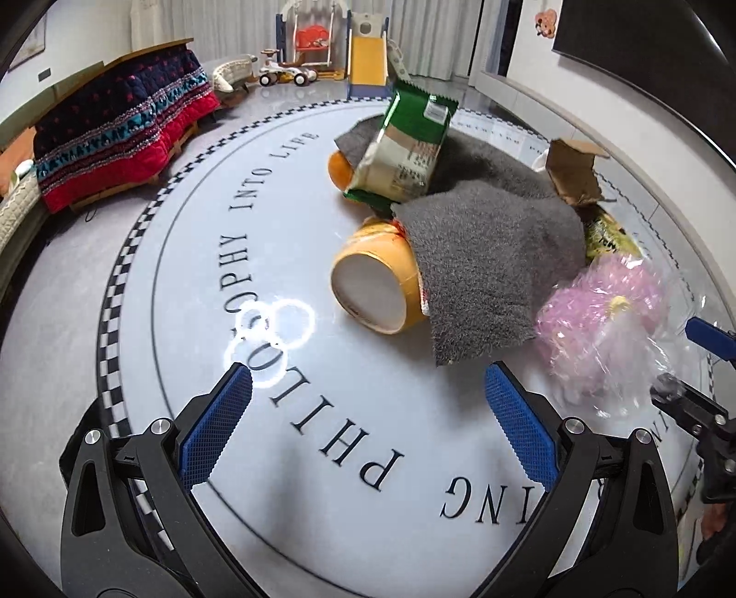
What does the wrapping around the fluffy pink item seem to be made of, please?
It seems to be made of clear, crinkly plastic.

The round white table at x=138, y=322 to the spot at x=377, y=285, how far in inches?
6.7

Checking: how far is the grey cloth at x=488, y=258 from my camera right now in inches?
5.3

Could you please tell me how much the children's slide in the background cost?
Sorry, I can't tell from the photo.

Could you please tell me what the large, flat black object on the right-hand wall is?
It appears to be a television screen.

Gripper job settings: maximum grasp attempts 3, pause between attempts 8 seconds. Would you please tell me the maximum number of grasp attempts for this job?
3 attempts.

